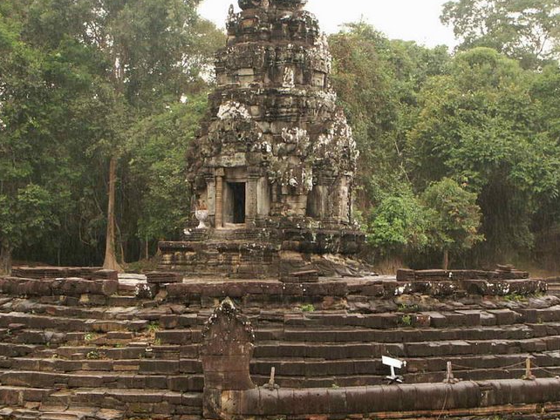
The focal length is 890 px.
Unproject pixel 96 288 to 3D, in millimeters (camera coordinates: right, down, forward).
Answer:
(-2910, 1252, 14096)

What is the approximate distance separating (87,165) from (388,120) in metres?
12.3

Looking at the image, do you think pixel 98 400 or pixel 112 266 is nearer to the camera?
pixel 98 400

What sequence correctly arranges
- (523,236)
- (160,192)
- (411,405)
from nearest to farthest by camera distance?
(411,405), (160,192), (523,236)

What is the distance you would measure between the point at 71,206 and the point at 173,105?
5729 mm

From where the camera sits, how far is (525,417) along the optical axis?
1245 cm

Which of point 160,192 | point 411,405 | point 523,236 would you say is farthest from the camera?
point 523,236

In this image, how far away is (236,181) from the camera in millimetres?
19125

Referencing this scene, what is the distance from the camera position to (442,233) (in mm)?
32859

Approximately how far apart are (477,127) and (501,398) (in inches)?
1002

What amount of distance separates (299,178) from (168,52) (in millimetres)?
19322

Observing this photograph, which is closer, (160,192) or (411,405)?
(411,405)

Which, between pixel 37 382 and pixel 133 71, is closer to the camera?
pixel 37 382

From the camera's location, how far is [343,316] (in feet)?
43.2

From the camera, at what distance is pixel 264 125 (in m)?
19.1

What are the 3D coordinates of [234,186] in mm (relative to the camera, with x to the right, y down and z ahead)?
(-1002, -506, 19438)

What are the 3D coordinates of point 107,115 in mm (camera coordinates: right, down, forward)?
(-6650, -3655, 34353)

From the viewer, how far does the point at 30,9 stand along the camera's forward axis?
35.6 metres

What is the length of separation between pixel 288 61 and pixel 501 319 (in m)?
7.99

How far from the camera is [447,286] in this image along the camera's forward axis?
14235 mm

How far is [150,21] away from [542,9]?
27.3 metres

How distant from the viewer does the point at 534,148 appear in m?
36.7

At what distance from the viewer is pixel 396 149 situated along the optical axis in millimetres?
37138
